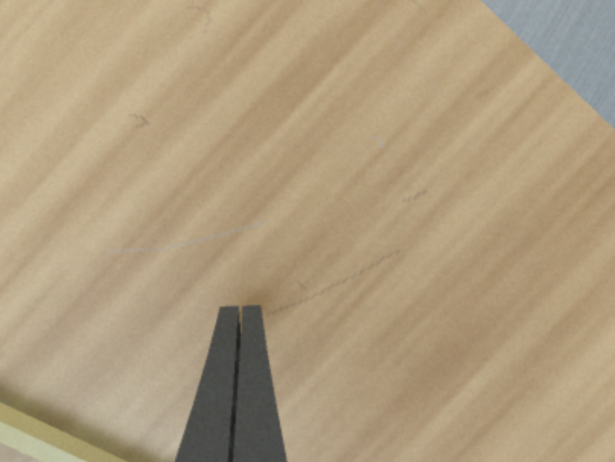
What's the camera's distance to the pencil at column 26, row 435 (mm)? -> 165 mm
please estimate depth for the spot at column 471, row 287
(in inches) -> 6.9 in
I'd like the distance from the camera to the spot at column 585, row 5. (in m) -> 0.170 m
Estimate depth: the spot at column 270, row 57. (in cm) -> 16.7 cm
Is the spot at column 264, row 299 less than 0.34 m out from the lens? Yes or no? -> Yes
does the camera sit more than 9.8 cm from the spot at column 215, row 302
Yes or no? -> Yes
